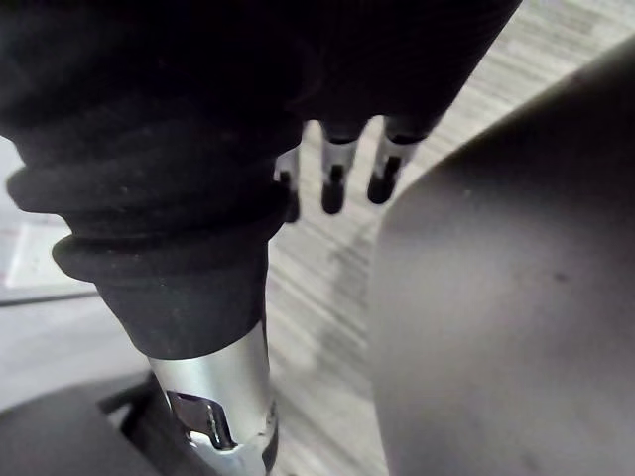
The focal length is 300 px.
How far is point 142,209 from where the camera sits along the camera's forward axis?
0.054m

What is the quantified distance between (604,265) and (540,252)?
0.015 meters

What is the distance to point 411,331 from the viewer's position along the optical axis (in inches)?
4.90

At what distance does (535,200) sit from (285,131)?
87mm

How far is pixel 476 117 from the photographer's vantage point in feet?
1.753

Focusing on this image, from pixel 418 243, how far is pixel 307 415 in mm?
623

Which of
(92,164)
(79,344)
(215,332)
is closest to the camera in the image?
(92,164)

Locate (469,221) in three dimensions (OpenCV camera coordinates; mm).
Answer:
(60, -10, 112)

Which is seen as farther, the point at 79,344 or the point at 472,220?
the point at 79,344

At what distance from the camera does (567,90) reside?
0.330 ft

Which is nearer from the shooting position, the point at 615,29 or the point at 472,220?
the point at 472,220

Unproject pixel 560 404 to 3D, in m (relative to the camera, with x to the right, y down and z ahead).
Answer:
(0.068, 0.042, 0.080)

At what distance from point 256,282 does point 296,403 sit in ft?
2.148

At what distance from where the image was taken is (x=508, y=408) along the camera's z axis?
3.53 inches

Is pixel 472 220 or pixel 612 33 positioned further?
pixel 612 33

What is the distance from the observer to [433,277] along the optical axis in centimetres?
12.0

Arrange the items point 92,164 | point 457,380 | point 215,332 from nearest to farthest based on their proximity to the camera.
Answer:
point 92,164 < point 215,332 < point 457,380

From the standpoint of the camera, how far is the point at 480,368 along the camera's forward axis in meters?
0.099

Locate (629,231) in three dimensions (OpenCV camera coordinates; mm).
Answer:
(86, -5, 79)

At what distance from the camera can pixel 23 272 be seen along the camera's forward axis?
0.337 metres

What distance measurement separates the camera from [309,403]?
636 mm

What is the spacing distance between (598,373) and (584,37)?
68.2cm
